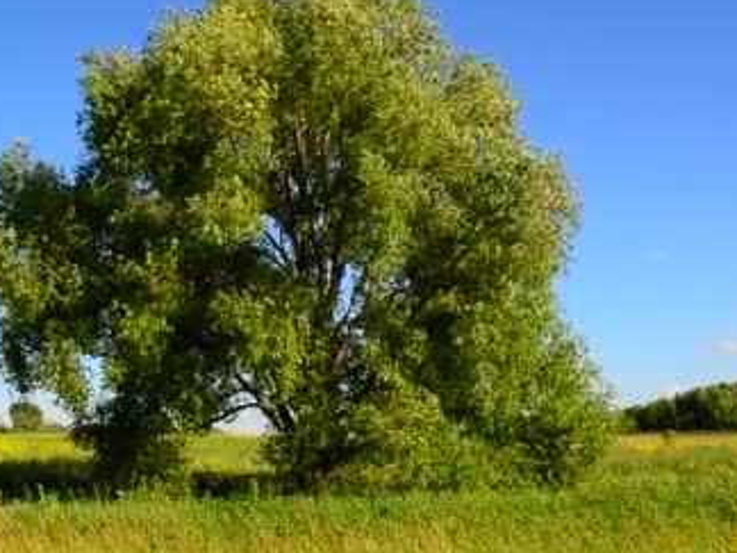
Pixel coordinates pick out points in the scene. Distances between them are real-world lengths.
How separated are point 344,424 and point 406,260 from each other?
3.70 meters

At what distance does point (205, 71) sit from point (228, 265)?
4.08 meters

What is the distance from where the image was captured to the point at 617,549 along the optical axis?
1118 cm

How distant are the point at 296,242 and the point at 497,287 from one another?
14.3ft

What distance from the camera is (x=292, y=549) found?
39.6 feet

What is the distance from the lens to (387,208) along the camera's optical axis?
21905mm

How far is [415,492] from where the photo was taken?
66.3 ft

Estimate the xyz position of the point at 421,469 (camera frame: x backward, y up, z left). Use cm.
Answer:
(-2201, -373, -103)

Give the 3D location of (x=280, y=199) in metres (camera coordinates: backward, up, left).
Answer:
(-24.27, 1.62, 1.83)

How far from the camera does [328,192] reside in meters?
23.7

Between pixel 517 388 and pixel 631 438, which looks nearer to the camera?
pixel 517 388

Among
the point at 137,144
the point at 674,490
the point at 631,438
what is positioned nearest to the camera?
the point at 674,490

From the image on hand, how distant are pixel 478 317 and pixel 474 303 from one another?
44 cm

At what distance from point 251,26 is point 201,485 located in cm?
1046

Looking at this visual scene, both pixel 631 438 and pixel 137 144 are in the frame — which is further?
pixel 631 438

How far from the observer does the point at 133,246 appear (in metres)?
23.2

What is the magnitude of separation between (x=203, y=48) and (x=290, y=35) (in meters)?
2.39

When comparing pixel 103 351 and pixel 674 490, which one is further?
pixel 103 351

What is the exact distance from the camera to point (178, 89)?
21910mm

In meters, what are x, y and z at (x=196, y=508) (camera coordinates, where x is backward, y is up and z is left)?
(-17.73, -3.57, 2.64)

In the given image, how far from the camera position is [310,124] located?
78.0ft

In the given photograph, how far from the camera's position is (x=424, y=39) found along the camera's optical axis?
81.5 feet

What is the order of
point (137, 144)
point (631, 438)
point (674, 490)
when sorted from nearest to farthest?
1. point (674, 490)
2. point (137, 144)
3. point (631, 438)
